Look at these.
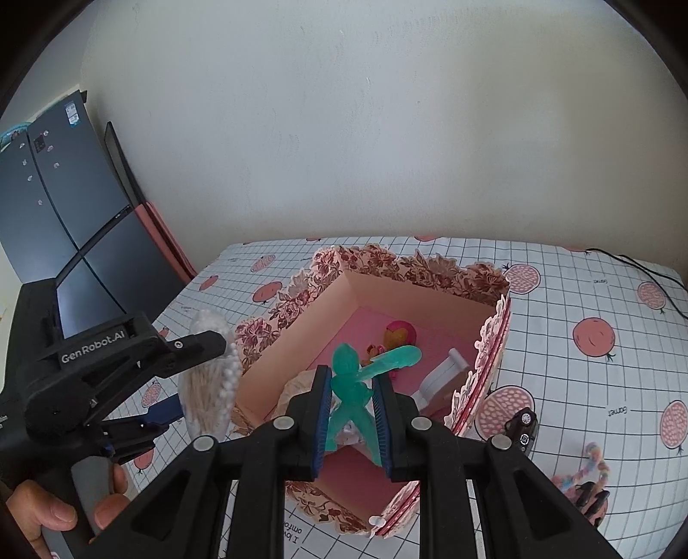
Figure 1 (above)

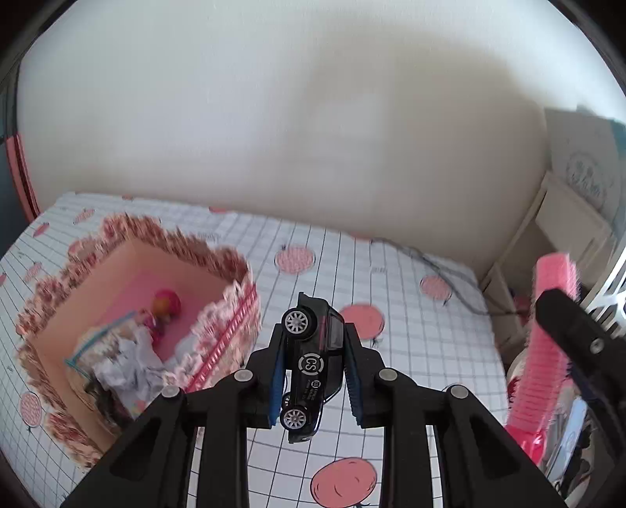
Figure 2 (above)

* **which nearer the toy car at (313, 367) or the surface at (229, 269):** The toy car at (313, 367)
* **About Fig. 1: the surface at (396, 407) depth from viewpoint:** 8.6 centimeters
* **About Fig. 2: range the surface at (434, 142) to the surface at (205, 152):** 45.9 centimeters
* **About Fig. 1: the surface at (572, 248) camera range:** 33.1 centimeters
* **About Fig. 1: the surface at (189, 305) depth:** 64.9 centimeters
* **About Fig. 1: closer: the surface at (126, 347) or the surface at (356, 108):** The surface at (126, 347)
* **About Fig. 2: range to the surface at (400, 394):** 6.4 centimeters
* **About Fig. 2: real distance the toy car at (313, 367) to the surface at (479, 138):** 47.3 centimeters
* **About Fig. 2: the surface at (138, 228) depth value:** 25.3 centimeters
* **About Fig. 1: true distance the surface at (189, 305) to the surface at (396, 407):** 72.8 centimeters
